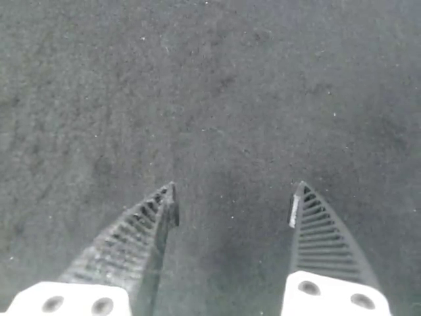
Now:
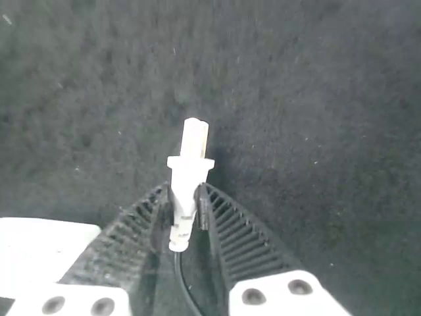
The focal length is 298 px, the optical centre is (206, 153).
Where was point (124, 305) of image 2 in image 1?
on the gripper
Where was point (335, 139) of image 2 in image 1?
[246, 191]
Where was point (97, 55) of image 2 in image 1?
[26, 150]
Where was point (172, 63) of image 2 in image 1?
[94, 147]
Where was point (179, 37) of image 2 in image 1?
[99, 124]
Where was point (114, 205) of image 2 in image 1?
hidden
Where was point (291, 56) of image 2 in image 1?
[198, 126]
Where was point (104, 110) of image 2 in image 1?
[35, 197]
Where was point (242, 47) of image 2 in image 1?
[155, 124]
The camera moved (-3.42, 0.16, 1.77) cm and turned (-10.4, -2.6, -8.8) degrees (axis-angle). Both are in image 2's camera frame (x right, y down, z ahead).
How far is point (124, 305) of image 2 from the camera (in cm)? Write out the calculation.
Same point in image 1: it moves with the camera, so can't triangulate
Depth by eye: about 7.1 cm
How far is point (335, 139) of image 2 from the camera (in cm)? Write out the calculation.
Same point in image 1: (246, 191)
Lens distortion: small
Without the rotation = (246, 191) rotated by (10.4, 2.6, 8.8) degrees = (257, 144)
Parallax in x = 257 - 335 = -78 px
Pixels from centre = 257 - 206 = 51 px
Depth = (focal length * move right - pixels from centre * move ahead) / parallax = (298 * (-3.42) - 51 * 1.77) / (-78) = (-1019.16 - 90.27) / (-78) = -1109.43 / (-78) = 14.2 cm
